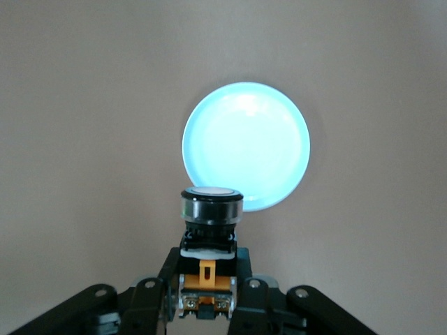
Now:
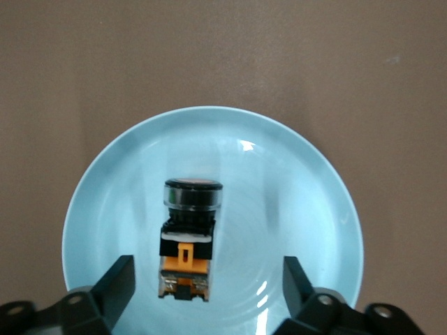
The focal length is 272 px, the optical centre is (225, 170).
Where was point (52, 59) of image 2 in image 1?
[155, 81]
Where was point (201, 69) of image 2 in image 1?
[221, 69]
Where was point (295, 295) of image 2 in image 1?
on the gripper
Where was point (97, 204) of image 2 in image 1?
[191, 139]
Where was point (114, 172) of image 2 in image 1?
[196, 123]
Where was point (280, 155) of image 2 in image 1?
[264, 98]
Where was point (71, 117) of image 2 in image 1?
[169, 105]
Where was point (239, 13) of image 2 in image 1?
[232, 40]
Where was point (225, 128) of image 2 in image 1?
[238, 92]
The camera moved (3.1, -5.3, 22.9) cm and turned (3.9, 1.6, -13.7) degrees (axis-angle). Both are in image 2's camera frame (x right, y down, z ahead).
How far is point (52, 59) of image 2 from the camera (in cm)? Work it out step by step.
Match in image 1: (155, 81)
Lens distortion: small
Corrected for the turn = (155, 81) rotated by (-3.9, -1.6, 13.7) degrees = (169, 86)
Disparity in x = 169 - 52 = 117 px
Pixels from centre = 169 - 225 = -56 px
Depth = (focal length × move right - pixels from centre × move ahead) / disparity = (272 × 3.1 - (-56) × 22.9) / 117 = (843.2 - (-1282.4)) / 117 = 2125.6 / 117 = 18.2 cm
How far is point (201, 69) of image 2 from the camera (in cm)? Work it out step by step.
Match in image 1: (221, 69)
Lens distortion: small
Corrected for the turn = (221, 69) rotated by (-3.9, -1.6, 13.7) degrees = (235, 90)
Disparity in x = 235 - 201 = 34 px
Pixels from centre = 235 - 225 = 10 px
Depth = (focal length × move right - pixels from centre × move ahead) / disparity = (272 × 3.1 - 10 × 22.9) / 34 = (843.2 - 229) / 34 = 614.2 / 34 = 18.1 cm
